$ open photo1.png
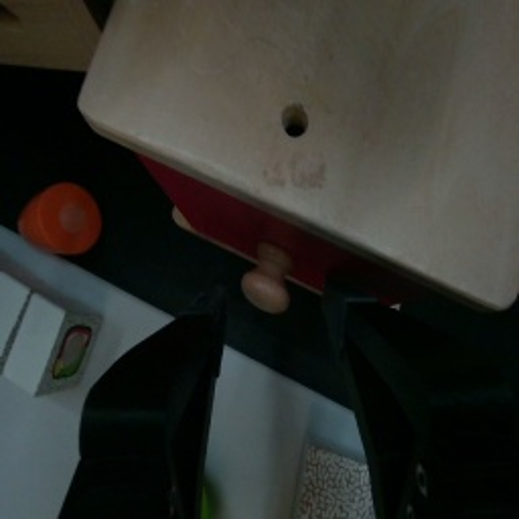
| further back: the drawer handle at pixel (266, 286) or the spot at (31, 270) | the spot at (31, 270) |
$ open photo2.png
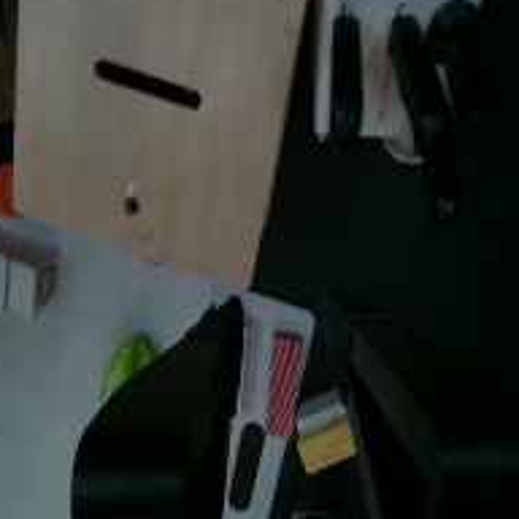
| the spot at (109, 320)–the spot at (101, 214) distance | 14.6 cm |
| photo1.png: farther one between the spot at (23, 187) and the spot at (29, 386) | the spot at (23, 187) |
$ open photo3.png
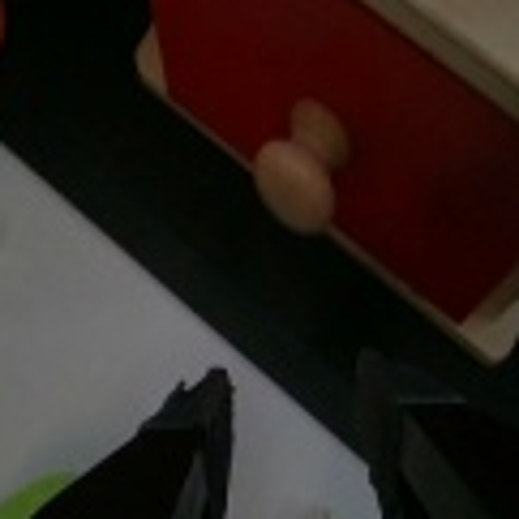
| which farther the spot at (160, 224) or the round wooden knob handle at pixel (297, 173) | the spot at (160, 224) |
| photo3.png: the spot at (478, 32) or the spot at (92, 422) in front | the spot at (478, 32) |
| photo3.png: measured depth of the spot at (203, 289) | 20.2 cm |
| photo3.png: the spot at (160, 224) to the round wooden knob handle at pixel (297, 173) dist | 6.7 cm |
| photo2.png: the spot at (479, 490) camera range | 7.0 cm |
